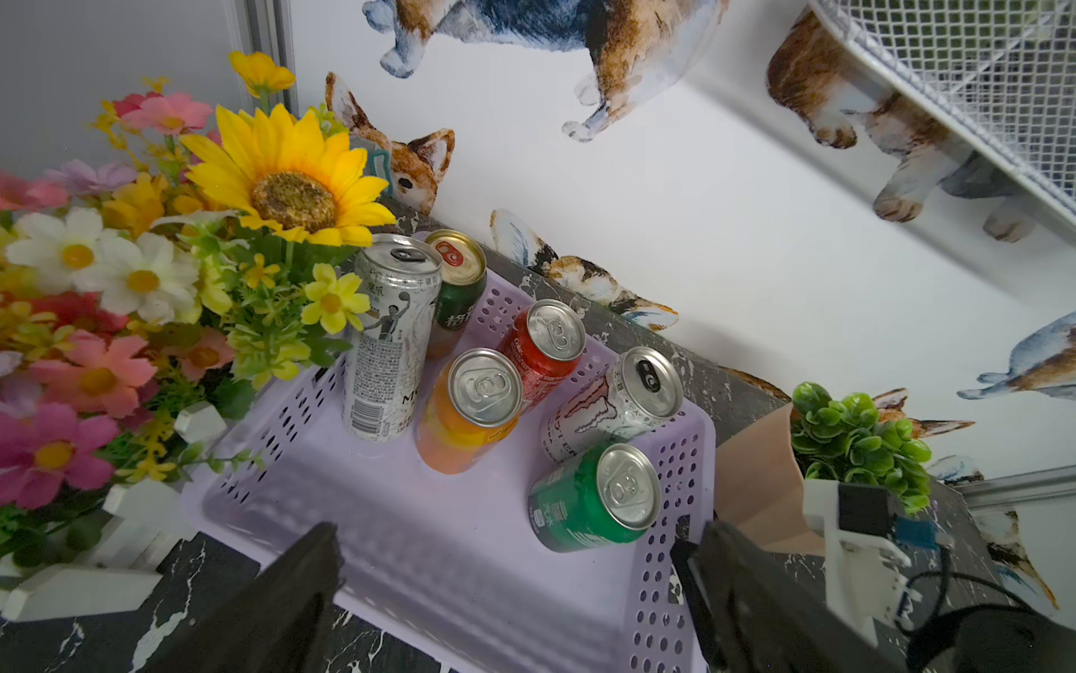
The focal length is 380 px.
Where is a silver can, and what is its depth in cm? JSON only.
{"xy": [398, 267], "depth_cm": 24.0}
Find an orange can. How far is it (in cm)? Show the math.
Pixel: (476, 400)
Edge pixels: (431, 395), (512, 430)
Apparent span = √((512 - 431)² + (430 - 395)²) = 88 px
Actual span ≈ 6.1 cm
Distance = focal length · actual span / apparent span = 380 · 6.1 / 88 = 26.3 cm
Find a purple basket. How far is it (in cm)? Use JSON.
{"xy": [454, 578], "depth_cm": 29.6}
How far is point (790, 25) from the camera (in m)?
0.291
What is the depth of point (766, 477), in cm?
35.9
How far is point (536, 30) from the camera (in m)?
0.331
